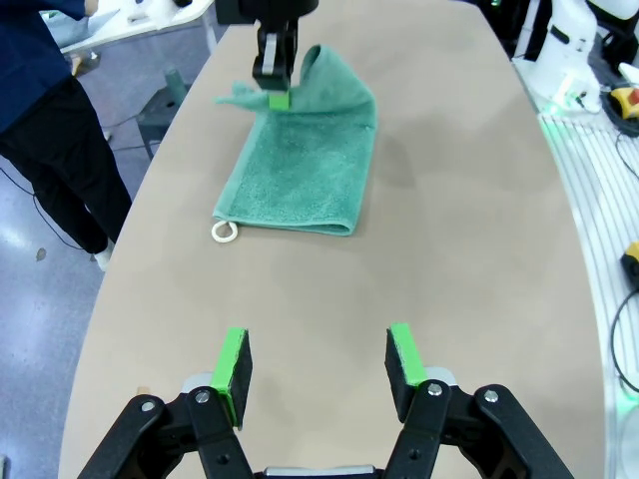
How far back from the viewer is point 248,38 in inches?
26.07

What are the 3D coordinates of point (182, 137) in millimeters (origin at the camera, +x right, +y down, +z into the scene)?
(-210, -170, 517)

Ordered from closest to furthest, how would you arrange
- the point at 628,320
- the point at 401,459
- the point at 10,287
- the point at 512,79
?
the point at 401,459 → the point at 628,320 → the point at 512,79 → the point at 10,287

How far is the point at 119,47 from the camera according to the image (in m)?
2.616

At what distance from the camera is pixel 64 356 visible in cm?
125.2

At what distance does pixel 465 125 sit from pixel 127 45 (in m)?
3.312

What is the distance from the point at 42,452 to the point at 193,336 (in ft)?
4.825

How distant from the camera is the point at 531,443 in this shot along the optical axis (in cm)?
7.1

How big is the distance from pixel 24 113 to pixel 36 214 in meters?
1.388

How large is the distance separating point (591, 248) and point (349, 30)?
629 millimetres

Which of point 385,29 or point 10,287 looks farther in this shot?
point 10,287

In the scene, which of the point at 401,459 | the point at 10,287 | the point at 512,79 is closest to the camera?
the point at 401,459

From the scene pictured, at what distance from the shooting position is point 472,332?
0.338 m

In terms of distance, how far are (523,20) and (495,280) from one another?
0.902 meters

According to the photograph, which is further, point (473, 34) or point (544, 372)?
point (473, 34)

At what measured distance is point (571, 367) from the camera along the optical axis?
304 millimetres

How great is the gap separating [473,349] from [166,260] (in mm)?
355

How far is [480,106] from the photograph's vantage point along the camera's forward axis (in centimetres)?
50.6

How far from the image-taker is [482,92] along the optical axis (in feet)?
1.720

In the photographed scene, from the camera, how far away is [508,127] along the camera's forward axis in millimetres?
480

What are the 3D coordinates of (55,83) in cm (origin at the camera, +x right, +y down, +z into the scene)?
(-67.8, -42.2, 68.9)

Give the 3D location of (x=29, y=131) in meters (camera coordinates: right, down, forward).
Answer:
(-0.757, -0.303, 0.698)

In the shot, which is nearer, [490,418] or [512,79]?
[490,418]
